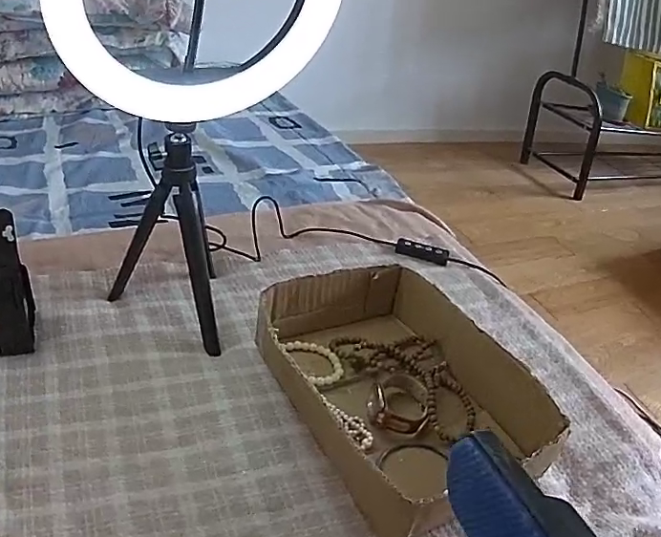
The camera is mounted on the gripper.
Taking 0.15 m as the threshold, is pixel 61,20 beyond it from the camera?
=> yes
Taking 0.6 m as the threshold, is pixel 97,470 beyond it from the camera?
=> no
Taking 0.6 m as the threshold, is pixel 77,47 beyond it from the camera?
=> no
